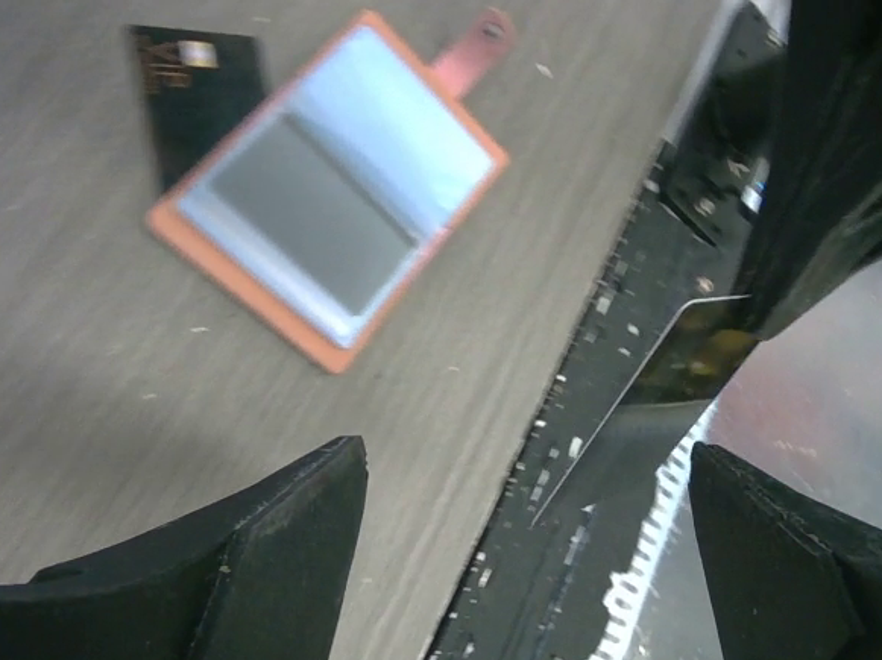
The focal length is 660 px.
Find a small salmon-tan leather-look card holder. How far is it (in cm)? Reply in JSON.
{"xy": [324, 204], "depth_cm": 31.0}
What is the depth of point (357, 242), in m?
0.319
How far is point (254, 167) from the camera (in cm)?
29.3
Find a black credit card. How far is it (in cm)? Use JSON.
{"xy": [198, 67], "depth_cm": 28.9}
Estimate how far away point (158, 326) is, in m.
0.275
